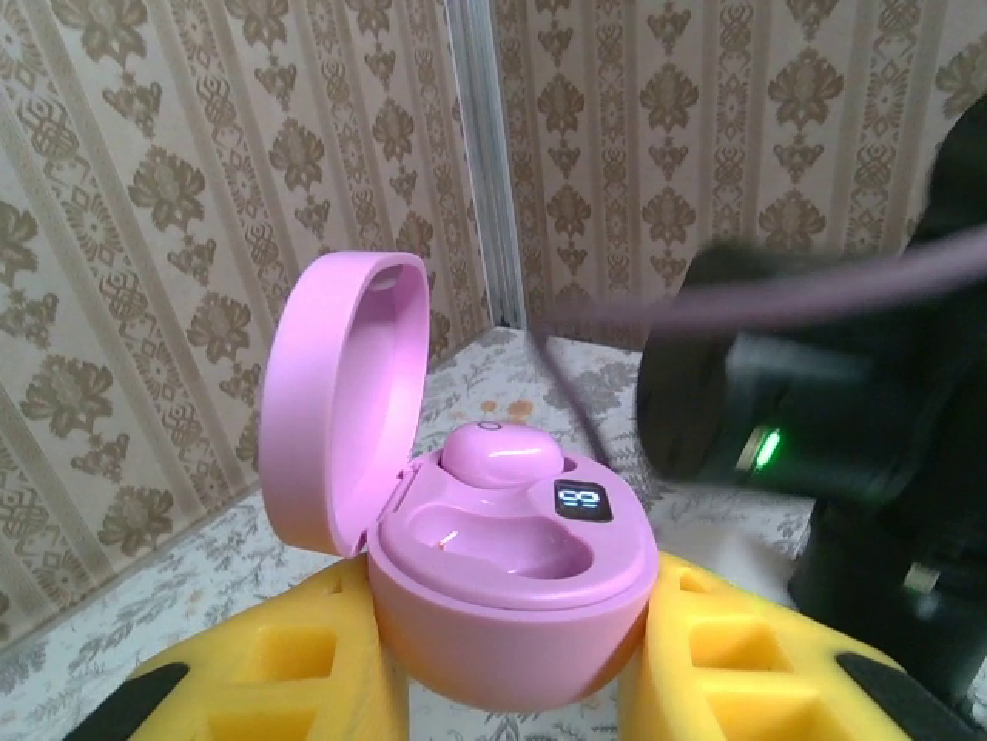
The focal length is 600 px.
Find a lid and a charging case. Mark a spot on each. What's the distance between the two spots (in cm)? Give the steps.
Lid: at (347, 300), depth ≈ 6.6 cm
Charging case: at (512, 579), depth ≈ 6.8 cm
Gap in the image plane ≈ 3.6 cm
Depth gap = 6.8 - 6.6 = 0.2 cm
Straight-line distance = √(gap in the image plane² + depth gap²) = √(3.6² + 0.2²) = 3.6 cm
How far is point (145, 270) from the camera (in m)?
0.528
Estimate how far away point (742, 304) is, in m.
0.144
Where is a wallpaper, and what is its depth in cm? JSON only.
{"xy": [196, 145], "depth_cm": 54.2}
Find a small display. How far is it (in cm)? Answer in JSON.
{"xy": [580, 500], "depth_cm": 9.2}
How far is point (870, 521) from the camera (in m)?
0.181
